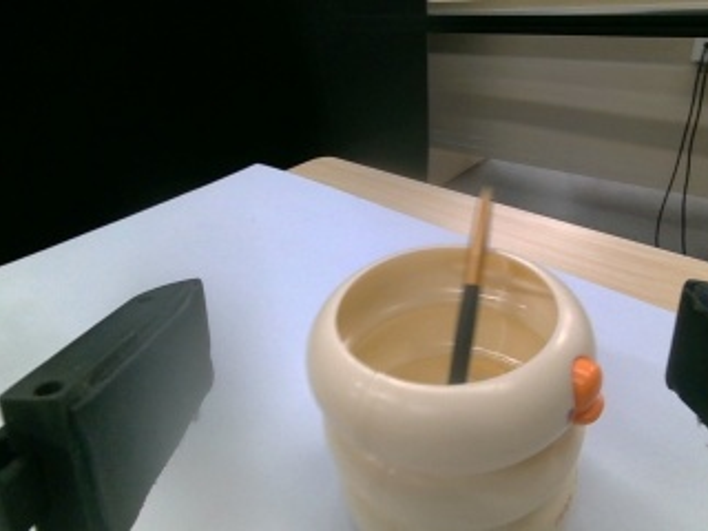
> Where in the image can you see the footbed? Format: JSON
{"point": null}
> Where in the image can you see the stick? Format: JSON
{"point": [470, 302]}
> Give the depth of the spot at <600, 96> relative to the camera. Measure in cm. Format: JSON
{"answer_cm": 126.2}
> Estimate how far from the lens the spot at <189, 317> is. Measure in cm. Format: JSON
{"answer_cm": 8.3}
